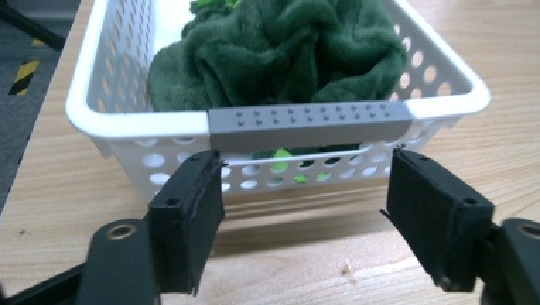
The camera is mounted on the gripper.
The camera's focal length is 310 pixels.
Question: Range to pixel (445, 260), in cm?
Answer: About 7.3 cm.

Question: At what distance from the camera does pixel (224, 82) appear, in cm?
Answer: I'd say 15.6 cm.

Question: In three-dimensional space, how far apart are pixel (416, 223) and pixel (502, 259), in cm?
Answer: 2.5 cm or so.

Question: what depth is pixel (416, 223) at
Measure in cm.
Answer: Depth: 8.5 cm.

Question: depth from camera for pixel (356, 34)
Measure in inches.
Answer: 6.6 in, roughly.

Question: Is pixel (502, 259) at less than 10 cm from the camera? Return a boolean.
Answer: True

